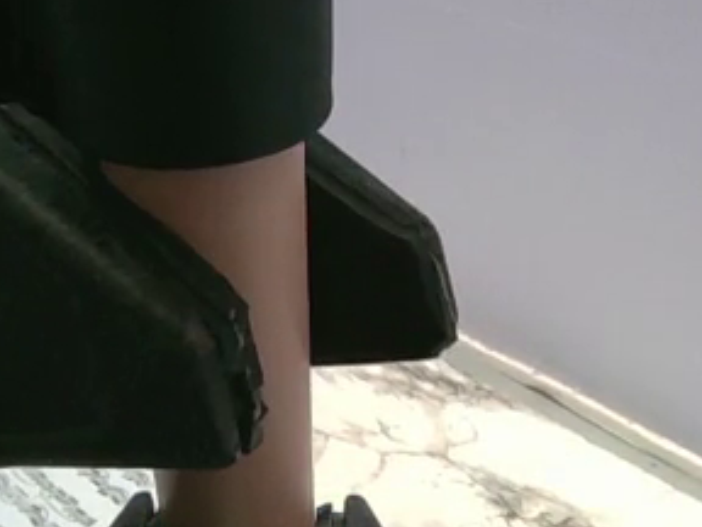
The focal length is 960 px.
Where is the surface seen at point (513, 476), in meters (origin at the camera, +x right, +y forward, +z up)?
(0.103, 0.601, -0.136)

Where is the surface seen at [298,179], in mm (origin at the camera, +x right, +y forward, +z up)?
(-5, 95, 8)

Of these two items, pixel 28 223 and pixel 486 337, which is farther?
pixel 486 337

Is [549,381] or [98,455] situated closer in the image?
[98,455]

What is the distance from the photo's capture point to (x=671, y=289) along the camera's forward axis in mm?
596

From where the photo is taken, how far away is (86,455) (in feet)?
0.28

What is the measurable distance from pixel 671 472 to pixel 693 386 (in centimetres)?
5.6

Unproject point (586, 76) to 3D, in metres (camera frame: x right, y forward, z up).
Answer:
(0.136, 0.585, 0.106)

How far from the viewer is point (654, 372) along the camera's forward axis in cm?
62.9

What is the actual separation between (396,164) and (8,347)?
0.65 m

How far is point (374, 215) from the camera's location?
0.340 ft

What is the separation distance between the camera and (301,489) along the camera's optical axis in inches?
4.33

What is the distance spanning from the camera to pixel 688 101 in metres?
0.54

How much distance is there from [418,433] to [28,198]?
57.1 centimetres

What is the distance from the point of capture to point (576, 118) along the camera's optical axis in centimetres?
59.9

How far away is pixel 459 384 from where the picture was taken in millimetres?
680

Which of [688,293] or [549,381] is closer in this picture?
[688,293]

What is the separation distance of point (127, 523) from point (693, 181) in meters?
0.49

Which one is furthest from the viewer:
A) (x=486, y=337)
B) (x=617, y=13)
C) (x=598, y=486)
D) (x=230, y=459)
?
(x=486, y=337)

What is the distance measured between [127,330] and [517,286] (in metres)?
0.62

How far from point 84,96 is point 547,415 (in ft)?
1.98

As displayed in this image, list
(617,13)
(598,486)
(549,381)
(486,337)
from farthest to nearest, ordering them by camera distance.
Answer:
(486,337) → (549,381) → (598,486) → (617,13)

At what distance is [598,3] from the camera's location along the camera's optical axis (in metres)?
0.56
